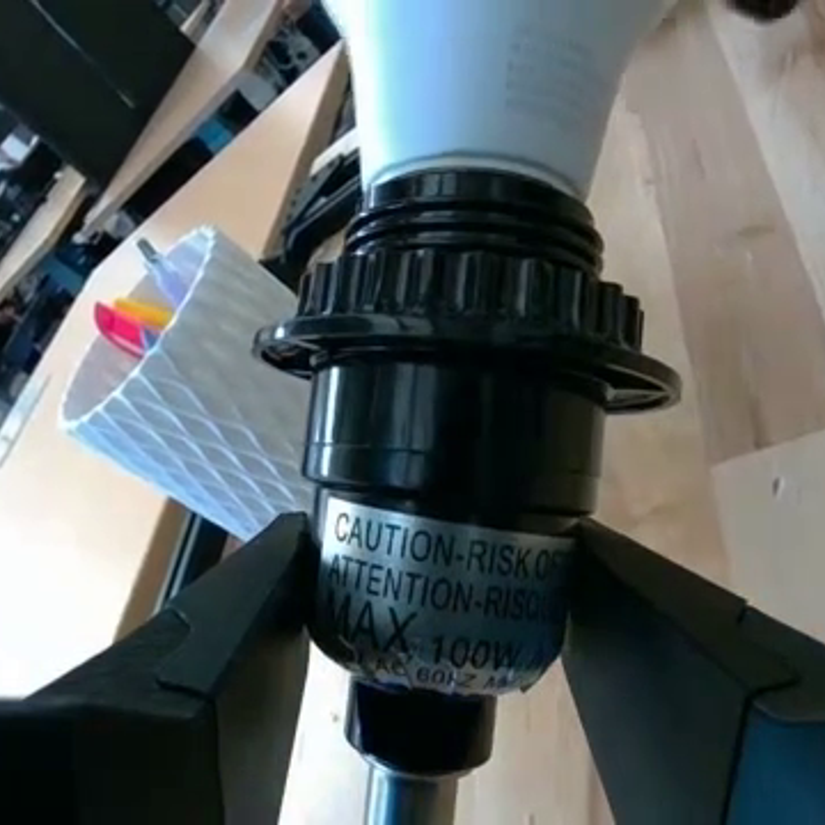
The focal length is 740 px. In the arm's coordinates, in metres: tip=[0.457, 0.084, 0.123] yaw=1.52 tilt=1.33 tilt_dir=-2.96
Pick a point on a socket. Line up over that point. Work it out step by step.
Socket: pixel (466, 436)
Going straight down, the gripper lands at: (800, 821)
Gap right in the picture ≈ 0.023 m, ignoring height (the point only appears left of the landing spot because of the viewpoint)
Gap up in the picture ≈ -0.013 m, ignoring height (the point only appears above the landing spot because of the viewpoint)
Picture right, in the arm's axes = (cos(yaw), sin(yaw)) = (cos(1.52), sin(1.52)) = (0.051, 0.999)
Picture up, in the arm's axes = (-sin(yaw), cos(yaw)) = (-0.999, 0.051)
Move = gap right × picture right + gap up × picture up = 0.023 × (0.051, 0.999) + (-0.013) × (-0.999, 0.051) = (0.014, 0.022) m
New position = tip + move = (0.457, 0.084) + (0.014, 0.022) = (0.471, 0.106) m
Distance to move = √(0.014² + 0.022²) = 0.026 m
Lined up to begin with (within 0.02 m)? 0.026 ≥ 0.02, so no
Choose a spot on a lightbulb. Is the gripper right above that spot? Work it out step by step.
Lightbulb: pixel (489, 83)
Going straight down, the gripper lands at: (800, 821)
Gap right in the picture ≈ 0.044 m, ignoring height (the point only appears left of the landing spot because of the viewpoint)
Gap up in the picture ≈ 0.016 m
Picture right, in the arm's axes = (cos(yaw), sin(yaw)) = (cos(1.52), sin(1.52)) = (0.051, 0.999)
Picture up, in the arm's axes = (-sin(yaw), cos(yaw)) = (-0.999, 0.051)
Move = gap right × picture right + gap up × picture up = 0.044 × (0.051, 0.999) + 0.016 × (-0.999, 0.051) = (-0.014, 0.045) m
New position = tip + move = (0.457, 0.084) + (-0.014, 0.045) = (0.443, 0.129) m
Distance to move = √((-0.014)² + 0.045²) = 0.047 m
Lined up (within 0.02 m)? 0.047 ≥ 0.02, so no
